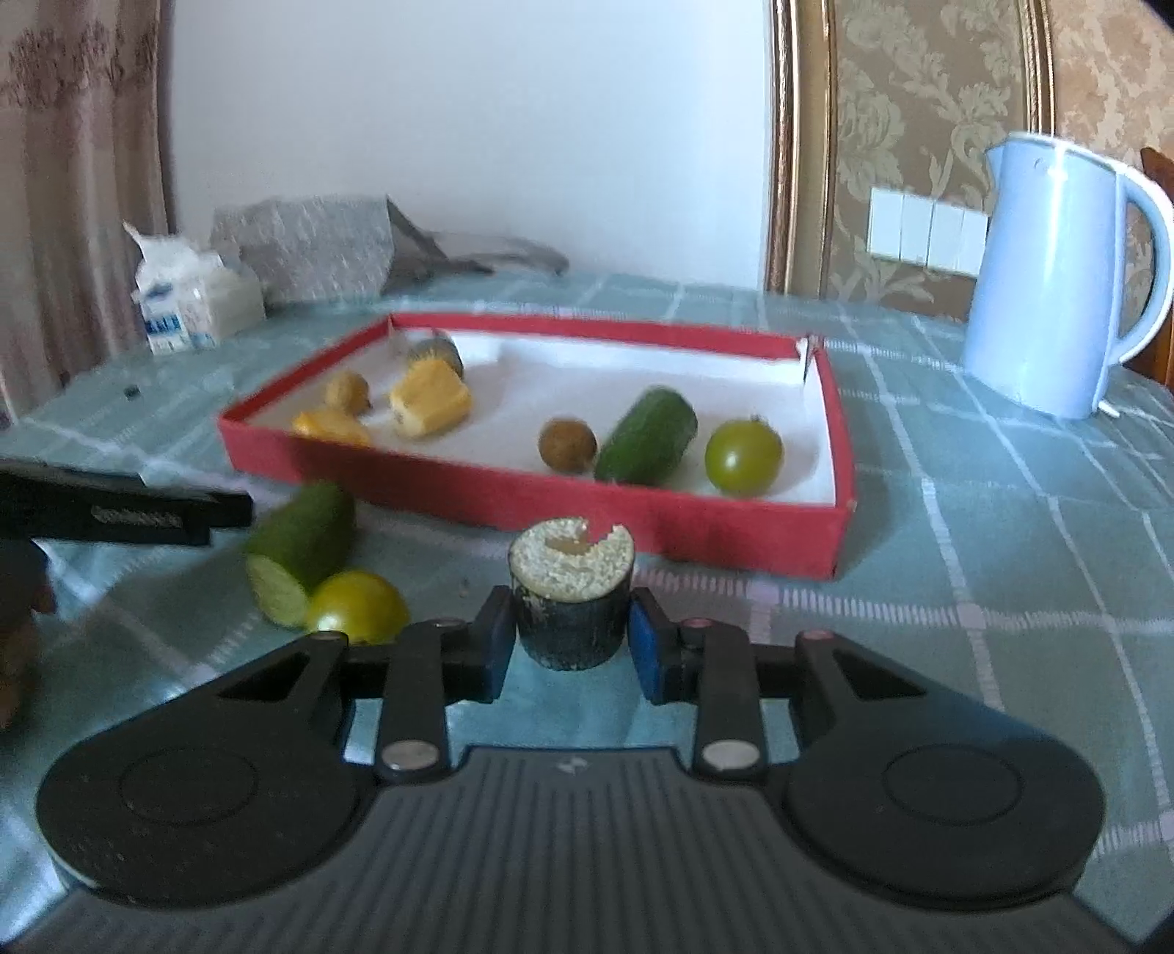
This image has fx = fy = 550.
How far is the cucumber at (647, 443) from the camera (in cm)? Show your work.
Actual size ≈ 3.2 cm
Edge pixels: (618, 423), (679, 464)
Apparent size = √((679 − 618)² + (464 − 423)²) = 73 px
Depth = focal length × actual size / apparent size = 550 × 3.2 / 73 = 24.1 cm
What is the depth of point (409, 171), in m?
0.791
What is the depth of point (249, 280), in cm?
52.6
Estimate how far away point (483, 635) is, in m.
0.100
